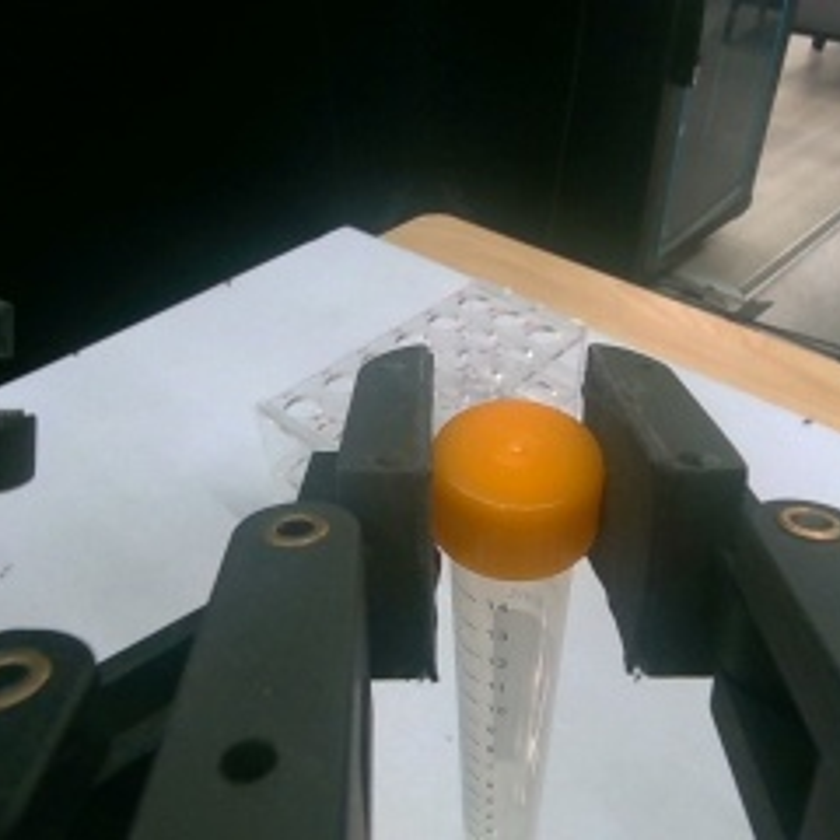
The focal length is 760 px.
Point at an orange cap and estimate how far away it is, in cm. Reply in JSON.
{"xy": [519, 463], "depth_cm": 9.0}
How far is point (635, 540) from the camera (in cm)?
8.0
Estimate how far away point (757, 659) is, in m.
0.07
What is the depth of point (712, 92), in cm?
161.0
